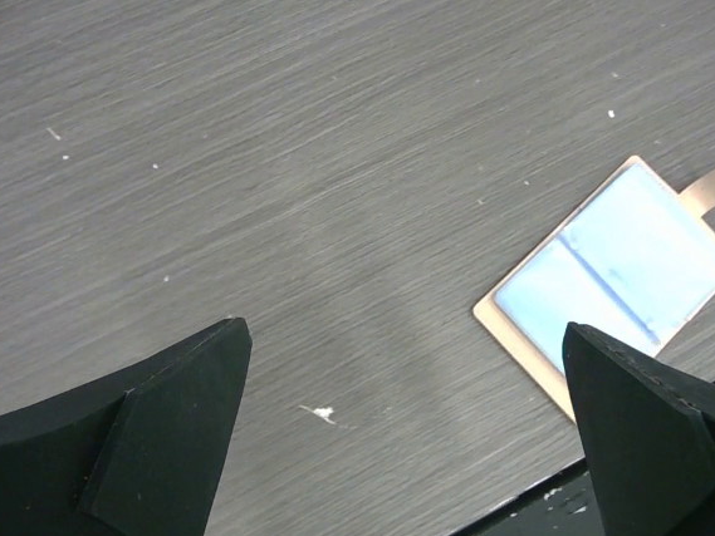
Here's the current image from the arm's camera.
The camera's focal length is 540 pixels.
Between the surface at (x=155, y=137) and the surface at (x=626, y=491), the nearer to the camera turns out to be the surface at (x=626, y=491).
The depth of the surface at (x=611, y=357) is eleven centimetres.
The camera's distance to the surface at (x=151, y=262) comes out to thirty-five centimetres.
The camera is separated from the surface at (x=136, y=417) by nine centimetres.
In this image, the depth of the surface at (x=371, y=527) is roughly thirty-two centimetres.
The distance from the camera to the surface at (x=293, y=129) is thirty-six centimetres.
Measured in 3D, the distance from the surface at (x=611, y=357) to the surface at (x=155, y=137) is thirty-three centimetres.
